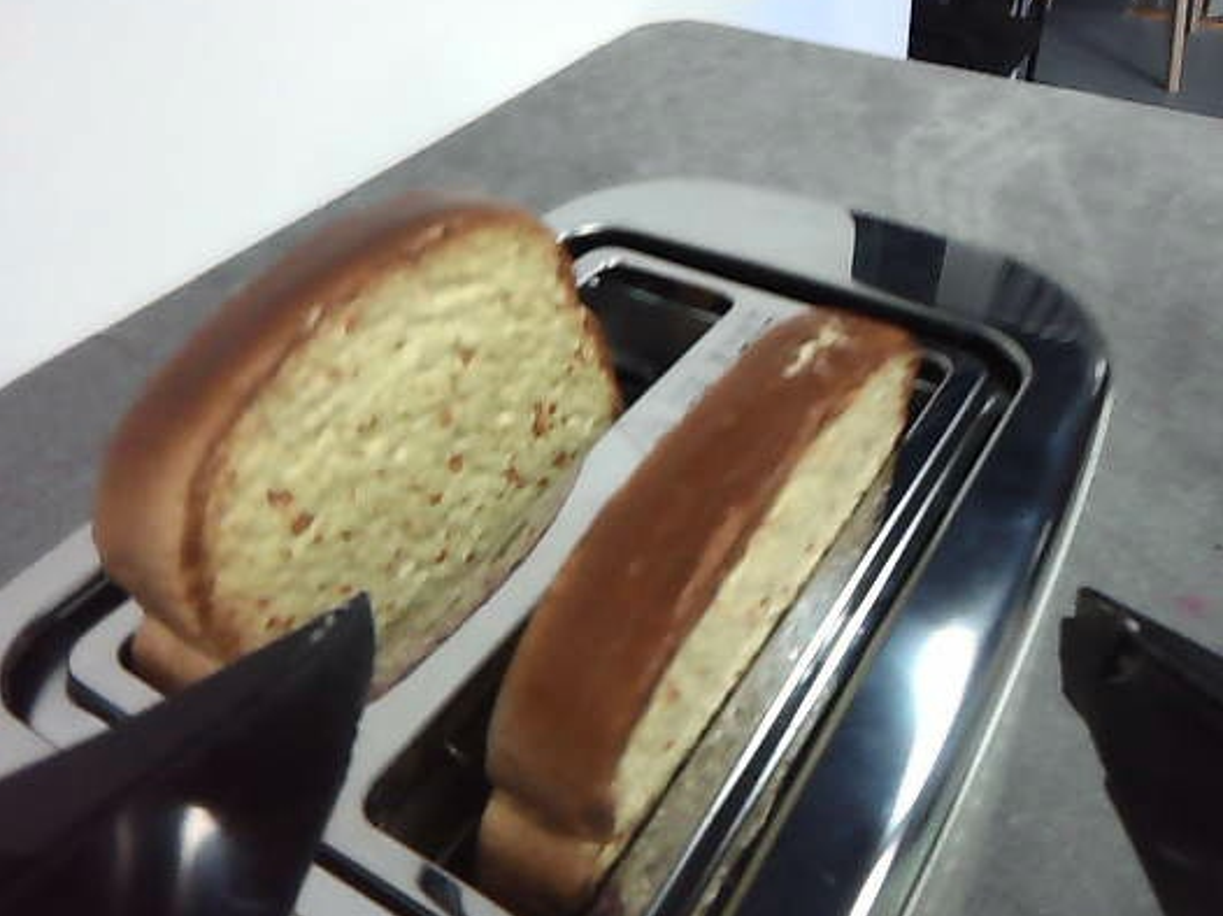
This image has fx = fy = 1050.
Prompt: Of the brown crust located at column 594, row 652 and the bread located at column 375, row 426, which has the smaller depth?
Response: brown crust

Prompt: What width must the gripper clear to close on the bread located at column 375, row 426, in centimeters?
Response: 6.5

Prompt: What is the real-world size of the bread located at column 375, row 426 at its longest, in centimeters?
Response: 10.5

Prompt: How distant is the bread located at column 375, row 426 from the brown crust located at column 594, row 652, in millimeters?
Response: 79

